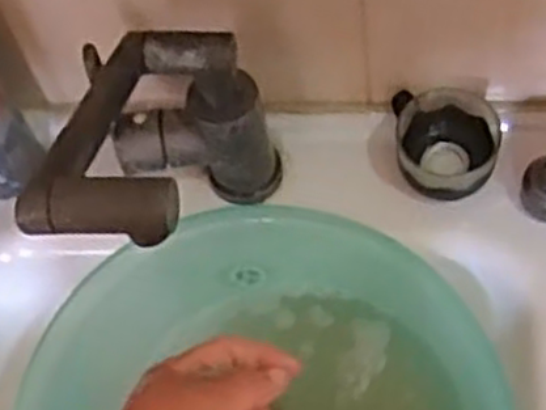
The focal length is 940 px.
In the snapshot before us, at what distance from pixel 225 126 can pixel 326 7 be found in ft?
0.35

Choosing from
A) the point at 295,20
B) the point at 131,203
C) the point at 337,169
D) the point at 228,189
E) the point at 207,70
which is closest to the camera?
the point at 131,203

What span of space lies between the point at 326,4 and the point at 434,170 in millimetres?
158

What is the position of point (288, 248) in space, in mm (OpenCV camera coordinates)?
(13, 34, 738)

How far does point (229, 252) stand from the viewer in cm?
73.8

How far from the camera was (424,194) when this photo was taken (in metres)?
0.70

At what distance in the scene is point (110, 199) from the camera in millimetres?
458

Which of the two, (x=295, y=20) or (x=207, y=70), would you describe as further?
(x=295, y=20)

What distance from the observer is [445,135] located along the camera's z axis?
2.362 feet

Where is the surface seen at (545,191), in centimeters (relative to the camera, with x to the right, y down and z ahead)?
(20.1, -1.0, 67.7)

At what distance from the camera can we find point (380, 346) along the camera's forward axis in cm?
71.2

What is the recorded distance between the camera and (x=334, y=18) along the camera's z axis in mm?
665

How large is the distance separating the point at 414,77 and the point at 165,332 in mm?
273

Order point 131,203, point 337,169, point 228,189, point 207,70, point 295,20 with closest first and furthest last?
point 131,203 < point 207,70 < point 295,20 < point 228,189 < point 337,169

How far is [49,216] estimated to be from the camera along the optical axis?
0.46 m

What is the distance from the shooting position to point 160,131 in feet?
2.22

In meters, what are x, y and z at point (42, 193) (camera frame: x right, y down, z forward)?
(-0.104, -0.005, 0.455)

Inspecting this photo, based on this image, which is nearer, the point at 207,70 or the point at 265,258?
the point at 207,70

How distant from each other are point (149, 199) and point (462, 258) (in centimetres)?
34.0

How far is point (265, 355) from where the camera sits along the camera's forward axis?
0.56 m

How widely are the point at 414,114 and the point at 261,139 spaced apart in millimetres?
121

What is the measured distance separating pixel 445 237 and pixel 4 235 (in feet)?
1.12

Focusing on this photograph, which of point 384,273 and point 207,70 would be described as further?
point 384,273
